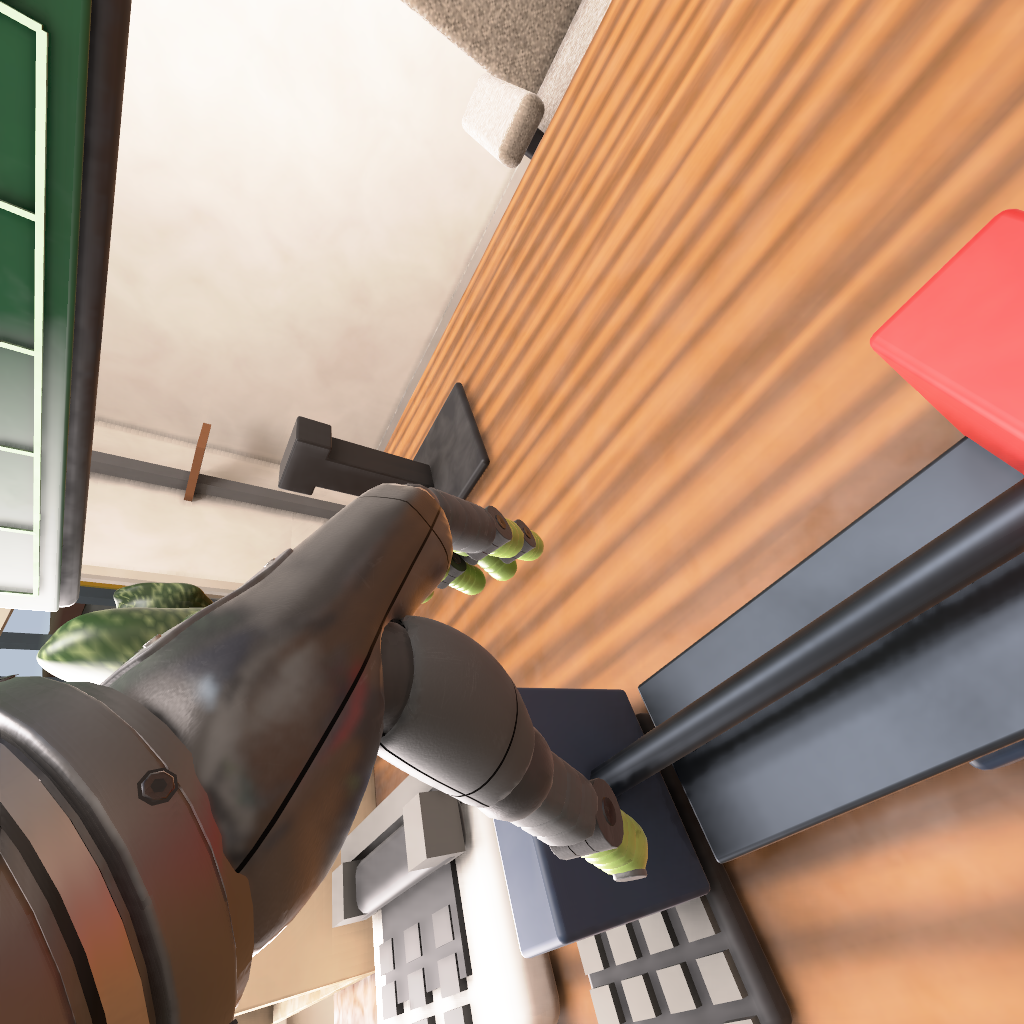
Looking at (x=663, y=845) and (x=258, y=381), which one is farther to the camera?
(x=258, y=381)

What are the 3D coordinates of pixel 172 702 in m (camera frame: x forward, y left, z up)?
(0.067, 0.047, -0.026)

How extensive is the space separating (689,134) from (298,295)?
2.675 metres

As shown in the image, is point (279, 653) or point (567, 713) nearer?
point (279, 653)

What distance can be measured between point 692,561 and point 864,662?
153 millimetres

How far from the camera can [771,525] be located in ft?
1.116

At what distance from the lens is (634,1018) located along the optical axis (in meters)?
0.317

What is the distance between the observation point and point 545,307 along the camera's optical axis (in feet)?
2.173

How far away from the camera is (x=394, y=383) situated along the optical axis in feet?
10.418

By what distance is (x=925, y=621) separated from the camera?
0.225 meters

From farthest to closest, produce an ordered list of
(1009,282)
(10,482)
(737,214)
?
(10,482) → (737,214) → (1009,282)

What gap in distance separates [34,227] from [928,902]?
0.816m

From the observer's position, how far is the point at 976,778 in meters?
0.232

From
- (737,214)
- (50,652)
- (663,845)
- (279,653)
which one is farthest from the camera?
(50,652)

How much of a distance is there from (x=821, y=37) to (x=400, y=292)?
270.2cm

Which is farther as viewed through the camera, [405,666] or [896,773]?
[896,773]

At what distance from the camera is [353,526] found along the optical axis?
0.371 feet

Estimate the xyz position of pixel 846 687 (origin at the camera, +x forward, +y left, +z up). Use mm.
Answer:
(245, -170, -89)

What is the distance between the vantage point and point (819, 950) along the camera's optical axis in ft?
0.878

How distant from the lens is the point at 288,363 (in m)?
2.904

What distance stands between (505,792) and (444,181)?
2951 mm

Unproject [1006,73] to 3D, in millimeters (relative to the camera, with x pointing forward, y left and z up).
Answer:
(283, -289, 257)

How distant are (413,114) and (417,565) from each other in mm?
2862
